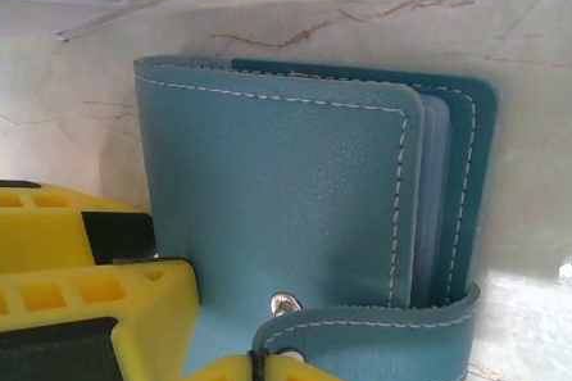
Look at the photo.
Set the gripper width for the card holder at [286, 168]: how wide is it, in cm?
Looks like 8 cm.
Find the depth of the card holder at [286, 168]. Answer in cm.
About 10 cm.
